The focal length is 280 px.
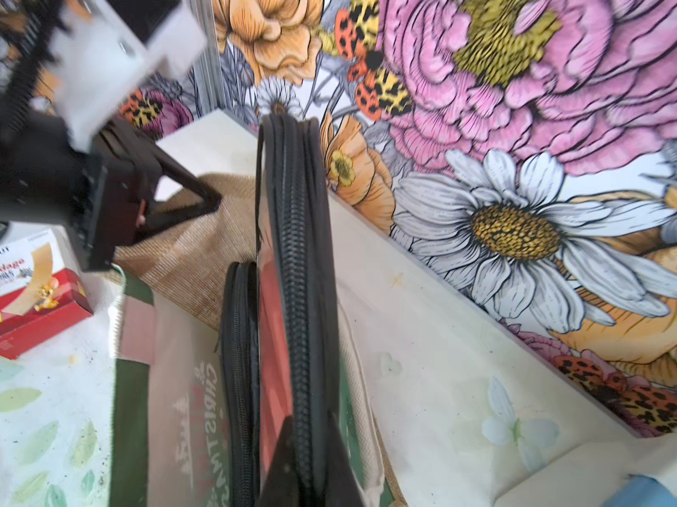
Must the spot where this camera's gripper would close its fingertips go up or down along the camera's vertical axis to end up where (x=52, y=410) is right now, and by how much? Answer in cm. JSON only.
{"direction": "down", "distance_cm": 12.4}

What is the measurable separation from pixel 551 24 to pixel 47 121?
1.282 ft

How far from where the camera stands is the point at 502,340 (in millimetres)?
486

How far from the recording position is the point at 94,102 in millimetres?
137

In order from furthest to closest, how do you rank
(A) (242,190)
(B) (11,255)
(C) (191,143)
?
(C) (191,143) → (B) (11,255) → (A) (242,190)

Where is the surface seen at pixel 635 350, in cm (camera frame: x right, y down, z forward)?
(37.6, 11.7, 40.9)

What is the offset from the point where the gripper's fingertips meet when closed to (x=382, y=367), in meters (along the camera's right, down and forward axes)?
(0.072, 0.103, 0.329)

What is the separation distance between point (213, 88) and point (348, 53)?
1.280 feet

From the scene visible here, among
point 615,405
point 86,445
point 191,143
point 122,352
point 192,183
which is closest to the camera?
point 122,352

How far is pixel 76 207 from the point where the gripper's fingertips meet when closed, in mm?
170

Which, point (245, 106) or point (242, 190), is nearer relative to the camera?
point (242, 190)

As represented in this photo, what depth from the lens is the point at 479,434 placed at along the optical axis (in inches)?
15.99

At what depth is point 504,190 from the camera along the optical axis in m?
0.39

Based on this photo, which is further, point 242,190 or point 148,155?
point 242,190

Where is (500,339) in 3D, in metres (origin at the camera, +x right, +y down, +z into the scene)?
(0.254, 0.130, 0.485)

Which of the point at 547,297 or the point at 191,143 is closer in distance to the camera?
the point at 547,297

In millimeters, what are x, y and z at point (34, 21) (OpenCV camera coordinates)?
(-137, -98, 115)

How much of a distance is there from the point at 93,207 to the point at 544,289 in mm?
521

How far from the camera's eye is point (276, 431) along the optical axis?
4.36 inches

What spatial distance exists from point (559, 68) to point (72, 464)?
634 millimetres

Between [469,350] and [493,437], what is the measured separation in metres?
0.11

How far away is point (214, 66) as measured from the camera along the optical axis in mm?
596

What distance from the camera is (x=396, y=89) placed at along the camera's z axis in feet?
1.31

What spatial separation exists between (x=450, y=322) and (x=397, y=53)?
371 mm

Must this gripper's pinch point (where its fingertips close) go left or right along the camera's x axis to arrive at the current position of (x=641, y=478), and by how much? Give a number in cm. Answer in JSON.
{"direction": "right", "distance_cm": 25.0}

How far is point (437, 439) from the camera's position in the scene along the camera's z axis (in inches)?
15.38

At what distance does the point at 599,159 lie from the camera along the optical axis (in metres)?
0.32
